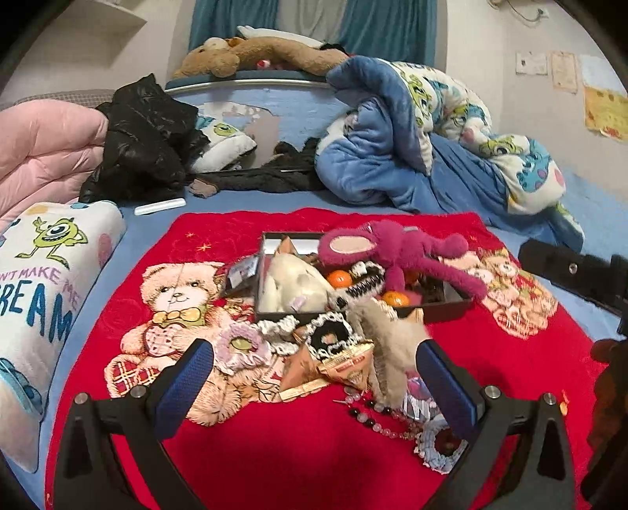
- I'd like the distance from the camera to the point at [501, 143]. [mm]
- 692mm, roughly.
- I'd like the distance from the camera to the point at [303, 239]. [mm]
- 445mm, roughly.
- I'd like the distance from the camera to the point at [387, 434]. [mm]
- 176mm, roughly.
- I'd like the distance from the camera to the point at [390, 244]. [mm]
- 336mm, roughly.
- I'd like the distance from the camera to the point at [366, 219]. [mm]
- 605mm, roughly.
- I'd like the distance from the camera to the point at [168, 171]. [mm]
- 578mm, roughly.
